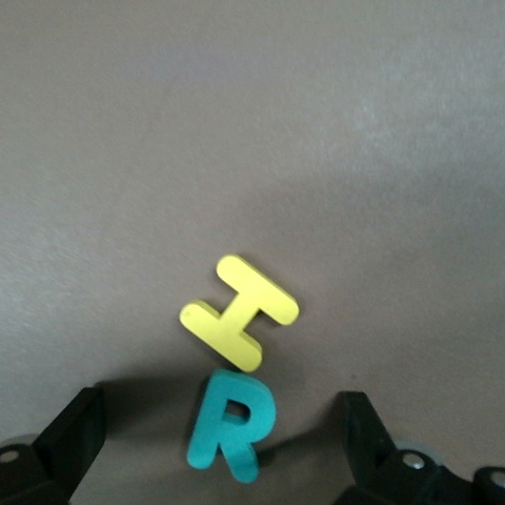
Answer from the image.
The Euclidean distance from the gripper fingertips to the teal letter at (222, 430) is 2.7 cm.
